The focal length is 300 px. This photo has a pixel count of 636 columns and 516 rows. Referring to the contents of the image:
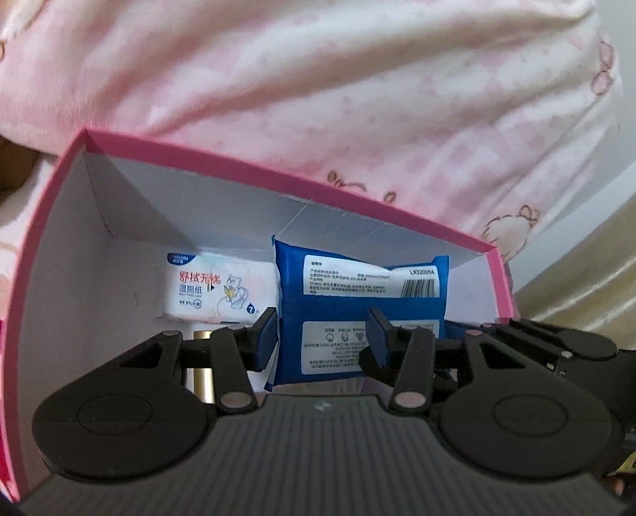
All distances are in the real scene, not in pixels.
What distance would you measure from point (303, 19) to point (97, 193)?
0.150 meters

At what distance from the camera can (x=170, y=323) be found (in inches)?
6.54

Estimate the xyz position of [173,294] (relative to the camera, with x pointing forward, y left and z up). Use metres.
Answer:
(0.170, 0.095, -0.026)

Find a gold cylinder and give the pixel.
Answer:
[203, 377]

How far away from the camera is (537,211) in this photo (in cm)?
22.0

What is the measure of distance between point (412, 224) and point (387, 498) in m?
0.159

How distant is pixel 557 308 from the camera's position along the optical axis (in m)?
0.487

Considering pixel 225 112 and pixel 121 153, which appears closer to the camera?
pixel 121 153

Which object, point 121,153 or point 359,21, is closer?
point 121,153

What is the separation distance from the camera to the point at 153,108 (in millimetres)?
144

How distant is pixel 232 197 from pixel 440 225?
126mm

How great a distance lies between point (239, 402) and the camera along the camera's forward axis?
61 mm

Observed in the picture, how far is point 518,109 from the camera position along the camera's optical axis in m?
0.168

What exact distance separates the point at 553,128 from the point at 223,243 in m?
0.278

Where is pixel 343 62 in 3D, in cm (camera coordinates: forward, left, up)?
(14.6, -1.3, 11.1)

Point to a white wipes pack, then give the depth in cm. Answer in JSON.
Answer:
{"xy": [219, 294], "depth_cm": 18.2}

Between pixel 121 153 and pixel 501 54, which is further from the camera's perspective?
pixel 501 54

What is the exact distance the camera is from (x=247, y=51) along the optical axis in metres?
0.134

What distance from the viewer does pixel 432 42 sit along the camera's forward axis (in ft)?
0.456

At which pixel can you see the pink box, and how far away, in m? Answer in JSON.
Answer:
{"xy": [278, 179], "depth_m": 0.137}
